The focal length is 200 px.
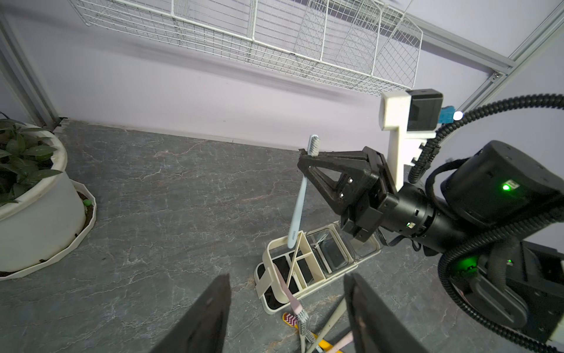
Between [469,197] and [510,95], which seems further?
[510,95]

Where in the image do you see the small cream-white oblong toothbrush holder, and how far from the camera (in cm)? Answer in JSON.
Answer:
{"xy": [268, 253], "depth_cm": 29.9}

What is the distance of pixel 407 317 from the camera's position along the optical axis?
0.419 m

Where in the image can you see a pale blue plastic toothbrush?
[297, 208]

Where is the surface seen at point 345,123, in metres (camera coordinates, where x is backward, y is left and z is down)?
(-0.660, -0.204, -0.158)

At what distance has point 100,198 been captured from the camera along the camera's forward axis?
0.386 m

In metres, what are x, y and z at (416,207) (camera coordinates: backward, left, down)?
(-0.206, -0.137, 0.033)

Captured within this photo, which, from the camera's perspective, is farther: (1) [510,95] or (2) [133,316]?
(1) [510,95]

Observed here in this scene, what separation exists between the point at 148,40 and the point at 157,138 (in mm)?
208

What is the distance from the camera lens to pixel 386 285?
45.0 cm

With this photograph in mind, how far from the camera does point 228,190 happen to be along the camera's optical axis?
1.587 ft

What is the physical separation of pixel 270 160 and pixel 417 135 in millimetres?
439

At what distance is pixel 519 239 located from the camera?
0.165 m

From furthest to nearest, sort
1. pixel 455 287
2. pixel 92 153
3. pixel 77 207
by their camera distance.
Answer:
pixel 92 153 → pixel 77 207 → pixel 455 287

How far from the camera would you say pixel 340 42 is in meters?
0.480

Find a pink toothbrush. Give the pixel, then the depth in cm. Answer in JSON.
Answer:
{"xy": [287, 290], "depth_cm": 26.4}

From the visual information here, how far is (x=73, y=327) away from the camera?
27.1cm

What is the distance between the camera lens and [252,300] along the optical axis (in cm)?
35.4

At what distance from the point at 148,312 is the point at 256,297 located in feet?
0.552

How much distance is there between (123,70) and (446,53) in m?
0.828
